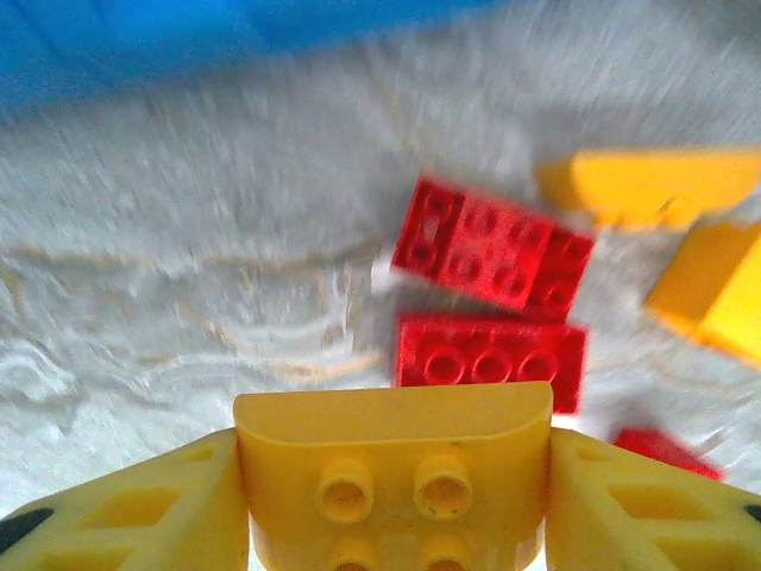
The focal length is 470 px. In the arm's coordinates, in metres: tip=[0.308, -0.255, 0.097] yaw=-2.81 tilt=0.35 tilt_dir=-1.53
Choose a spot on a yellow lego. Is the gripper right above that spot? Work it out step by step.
Yellow lego: at (392, 458)
Where the gripper would land: (392, 461)
Gap right in the picture ≈ -0.001 m
Gap up in the picture ≈ 0.009 m
Picture right, in the arm's axes = (cos(yaw), sin(yaw)) = (cos(-2.81), sin(-2.81)) = (-0.946, -0.326)
Picture up, in the arm's axes = (-sin(yaw), cos(yaw)) = (0.326, -0.946)
Move = gap right × picture right + gap up × picture up = -0.001 × (-0.946, -0.326) + 0.009 × (0.326, -0.946) = (0.004, -0.008) m
New position = tip + move = (0.308, -0.255) + (0.004, -0.008) = (0.312, -0.263) m
Length of the move = √(0.004² + (-0.008)²) = 0.009 m
Lined up (within 0.02 m)? 0.009 < 0.02, so yes
